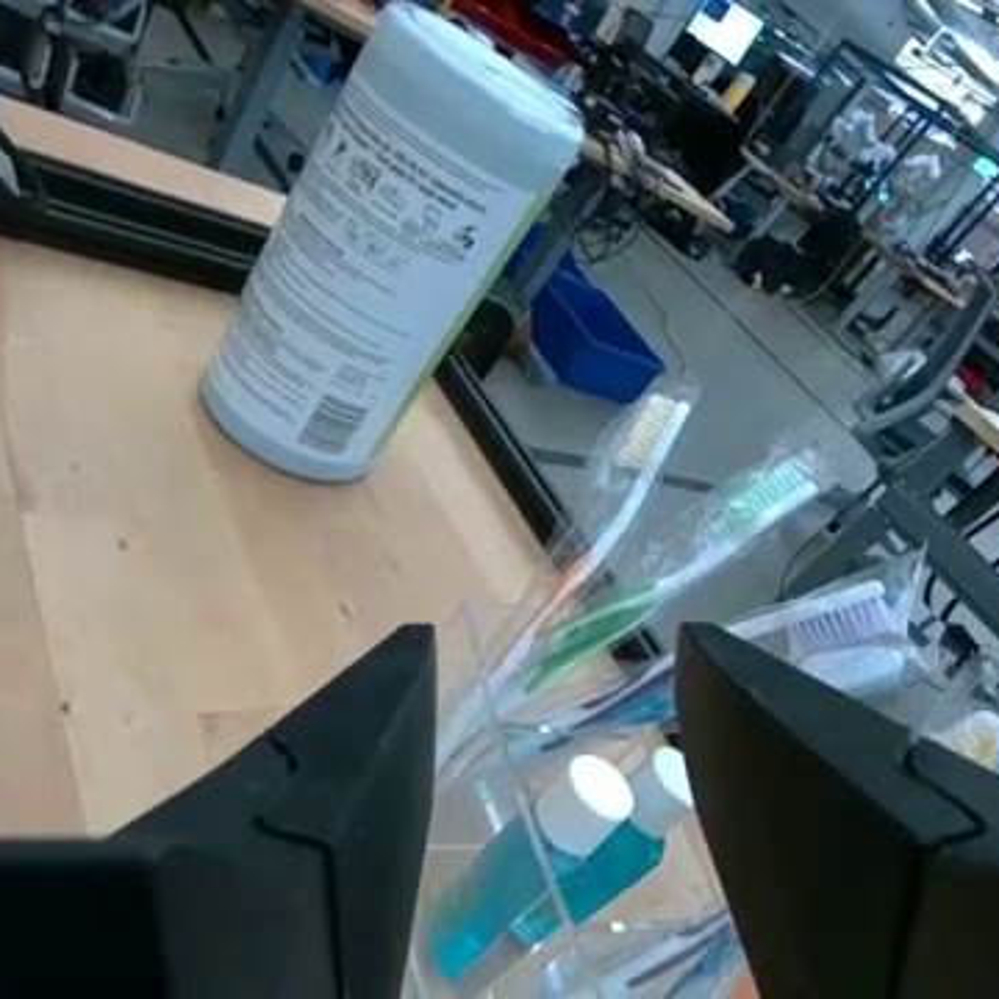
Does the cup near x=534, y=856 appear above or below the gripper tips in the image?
below
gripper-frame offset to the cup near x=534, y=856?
0.9 centimetres right / 13.8 centimetres down / 11.9 centimetres forward
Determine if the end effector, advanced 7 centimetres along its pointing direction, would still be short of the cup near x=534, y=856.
yes
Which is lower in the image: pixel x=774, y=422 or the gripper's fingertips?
the gripper's fingertips
